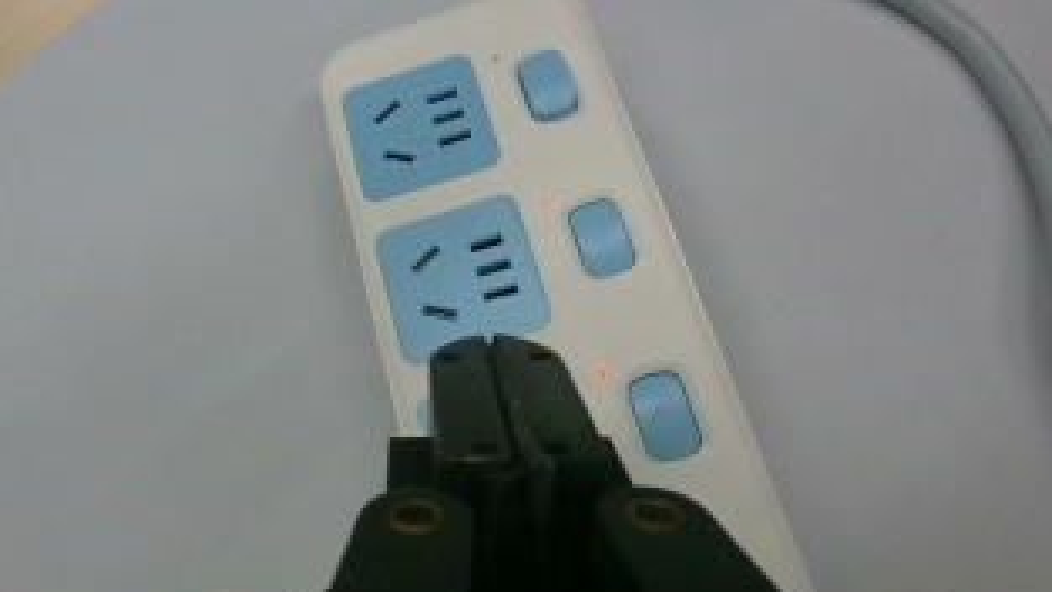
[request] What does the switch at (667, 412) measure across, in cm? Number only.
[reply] 1.2
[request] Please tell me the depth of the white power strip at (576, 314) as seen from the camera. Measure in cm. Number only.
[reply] 16.1
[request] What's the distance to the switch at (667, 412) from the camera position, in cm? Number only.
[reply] 15.2
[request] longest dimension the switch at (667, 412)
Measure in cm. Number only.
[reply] 1.8
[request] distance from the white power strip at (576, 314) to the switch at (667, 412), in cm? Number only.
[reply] 2.8
